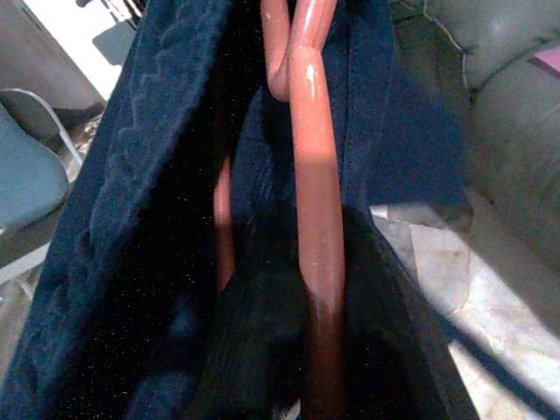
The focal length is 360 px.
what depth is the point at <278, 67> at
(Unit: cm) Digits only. 8.6
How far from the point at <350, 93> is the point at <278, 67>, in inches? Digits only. 1.1
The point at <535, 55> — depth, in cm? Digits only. 60.7
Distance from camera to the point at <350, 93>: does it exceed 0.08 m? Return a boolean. true
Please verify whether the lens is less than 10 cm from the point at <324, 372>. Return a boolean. true
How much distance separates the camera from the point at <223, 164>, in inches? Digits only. 4.6
